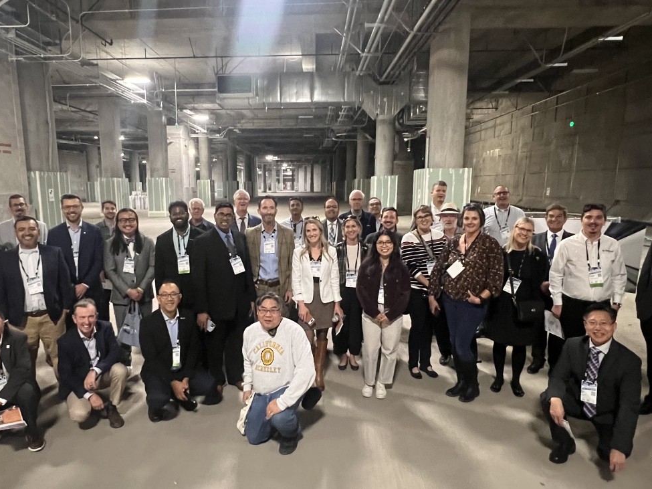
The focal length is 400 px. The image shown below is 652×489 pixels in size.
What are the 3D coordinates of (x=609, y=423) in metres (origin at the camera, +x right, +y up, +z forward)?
(1.56, -0.99, 2.36)

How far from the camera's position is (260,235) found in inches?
124

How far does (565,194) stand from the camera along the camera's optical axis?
11085 mm

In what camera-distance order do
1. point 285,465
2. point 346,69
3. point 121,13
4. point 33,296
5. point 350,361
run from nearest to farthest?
point 285,465
point 33,296
point 350,361
point 121,13
point 346,69

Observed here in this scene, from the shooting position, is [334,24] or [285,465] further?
[334,24]

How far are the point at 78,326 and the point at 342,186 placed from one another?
26649 mm

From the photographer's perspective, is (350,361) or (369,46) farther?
(369,46)

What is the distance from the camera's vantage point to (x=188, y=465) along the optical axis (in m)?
2.25

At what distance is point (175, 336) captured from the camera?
107 inches

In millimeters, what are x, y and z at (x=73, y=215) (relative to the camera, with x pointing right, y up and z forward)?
(-2106, 240, 3178)

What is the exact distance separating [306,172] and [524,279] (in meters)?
39.0

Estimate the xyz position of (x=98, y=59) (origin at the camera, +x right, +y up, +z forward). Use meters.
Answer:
(-4.77, 3.88, 8.01)

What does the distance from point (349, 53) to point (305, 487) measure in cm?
869

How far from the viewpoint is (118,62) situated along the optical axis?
984cm

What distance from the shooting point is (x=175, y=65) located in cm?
1032

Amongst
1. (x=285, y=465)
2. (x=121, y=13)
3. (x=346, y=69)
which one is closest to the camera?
(x=285, y=465)

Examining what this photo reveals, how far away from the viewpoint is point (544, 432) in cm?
272

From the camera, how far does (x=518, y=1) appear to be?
6.26 meters

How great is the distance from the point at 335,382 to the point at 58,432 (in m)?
2.00

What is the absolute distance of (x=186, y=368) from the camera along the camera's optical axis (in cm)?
276

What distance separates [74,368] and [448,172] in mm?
5822

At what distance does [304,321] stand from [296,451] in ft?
2.88

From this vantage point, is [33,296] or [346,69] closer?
[33,296]
